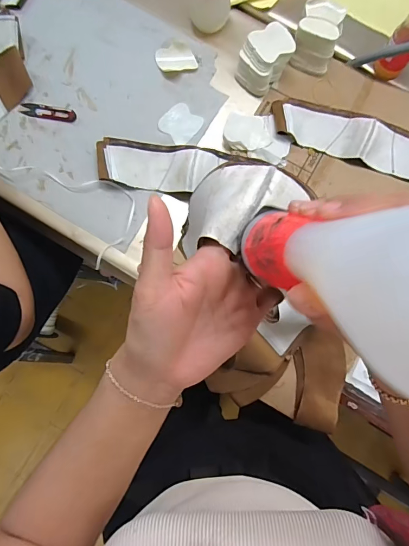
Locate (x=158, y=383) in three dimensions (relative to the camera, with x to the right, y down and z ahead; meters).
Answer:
(-0.031, 0.074, 0.247)

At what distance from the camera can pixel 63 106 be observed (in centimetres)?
65.1

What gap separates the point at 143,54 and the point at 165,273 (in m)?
0.597

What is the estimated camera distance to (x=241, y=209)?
0.786ft

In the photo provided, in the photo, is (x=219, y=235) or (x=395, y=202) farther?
(x=395, y=202)

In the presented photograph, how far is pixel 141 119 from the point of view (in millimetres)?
656

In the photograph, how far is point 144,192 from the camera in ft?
2.071

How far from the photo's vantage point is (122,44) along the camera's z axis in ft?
2.169

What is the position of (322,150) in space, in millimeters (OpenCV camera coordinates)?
(203, -211, 635)

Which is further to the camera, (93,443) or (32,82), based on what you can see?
(32,82)

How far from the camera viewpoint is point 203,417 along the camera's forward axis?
49.7 centimetres

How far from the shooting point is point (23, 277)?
0.556 m

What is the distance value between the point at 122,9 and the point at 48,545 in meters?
0.785

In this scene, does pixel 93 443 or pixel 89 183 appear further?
pixel 89 183

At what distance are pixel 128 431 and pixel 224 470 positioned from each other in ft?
0.625

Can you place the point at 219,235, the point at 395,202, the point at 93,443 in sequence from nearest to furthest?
the point at 219,235
the point at 93,443
the point at 395,202

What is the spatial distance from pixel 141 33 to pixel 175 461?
2.276ft

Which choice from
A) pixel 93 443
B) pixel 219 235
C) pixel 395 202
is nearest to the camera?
pixel 219 235

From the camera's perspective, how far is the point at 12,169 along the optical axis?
0.626 metres

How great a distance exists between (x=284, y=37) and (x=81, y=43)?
0.360 metres

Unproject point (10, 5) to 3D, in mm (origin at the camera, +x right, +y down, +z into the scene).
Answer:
(-350, -483, 665)

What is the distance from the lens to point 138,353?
0.748 feet

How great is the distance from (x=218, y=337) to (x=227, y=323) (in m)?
0.011
